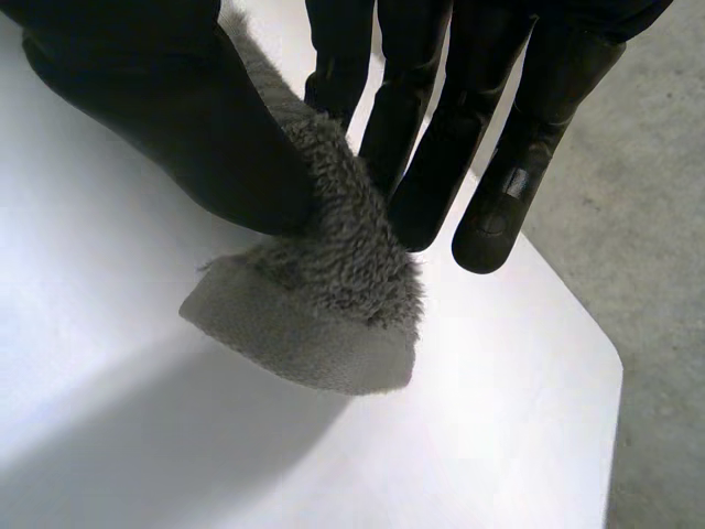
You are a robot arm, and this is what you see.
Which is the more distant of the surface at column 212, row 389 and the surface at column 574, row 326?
The surface at column 574, row 326

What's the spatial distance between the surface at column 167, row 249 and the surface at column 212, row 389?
9.6 centimetres

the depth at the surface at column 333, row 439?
28.9 centimetres

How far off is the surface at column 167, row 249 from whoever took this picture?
28.5 centimetres

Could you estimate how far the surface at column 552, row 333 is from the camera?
58.0 centimetres

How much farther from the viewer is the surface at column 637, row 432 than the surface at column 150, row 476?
49.8 centimetres

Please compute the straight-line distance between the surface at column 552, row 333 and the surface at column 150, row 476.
52.0 centimetres

